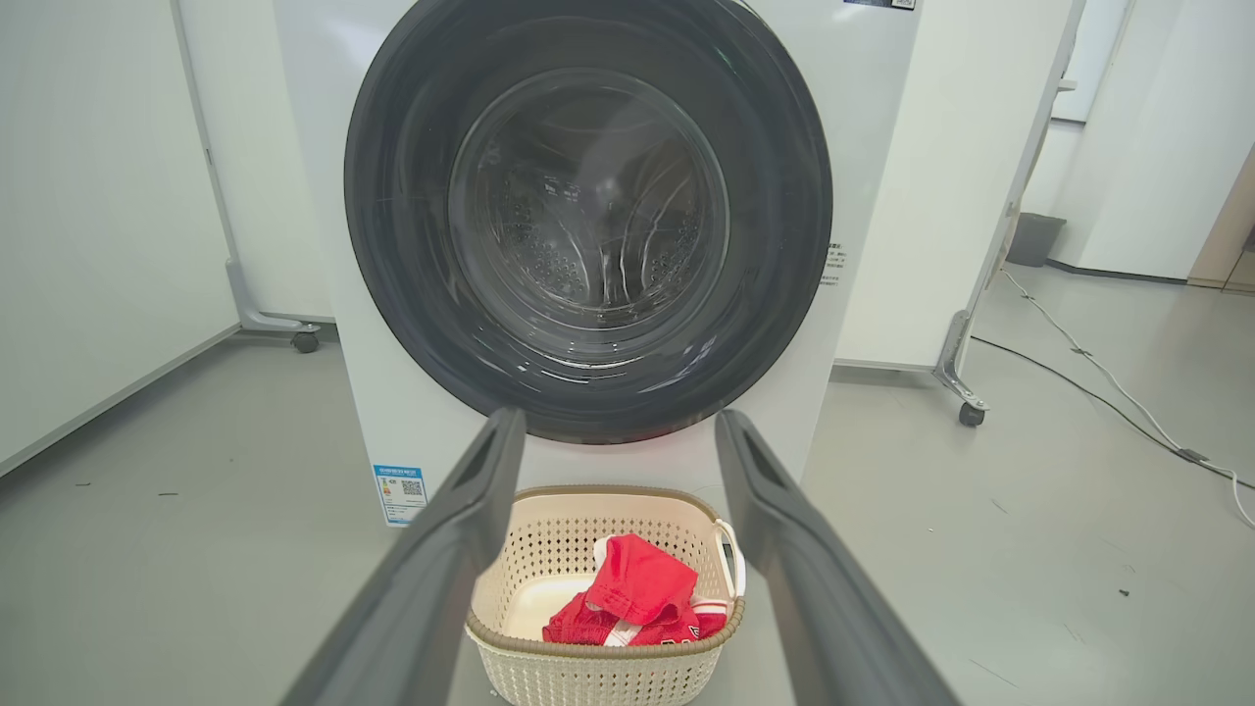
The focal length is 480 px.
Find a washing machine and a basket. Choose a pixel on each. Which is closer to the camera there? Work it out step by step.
Washing machine: pixel (594, 163), depth ≈ 49.8 cm
Basket: pixel (573, 675), depth ≈ 44.0 cm
Depths: 44.0 < 49.8
Closer to the camera: basket
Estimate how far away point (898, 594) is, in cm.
61.4
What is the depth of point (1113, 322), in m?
1.642
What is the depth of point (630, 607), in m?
0.460
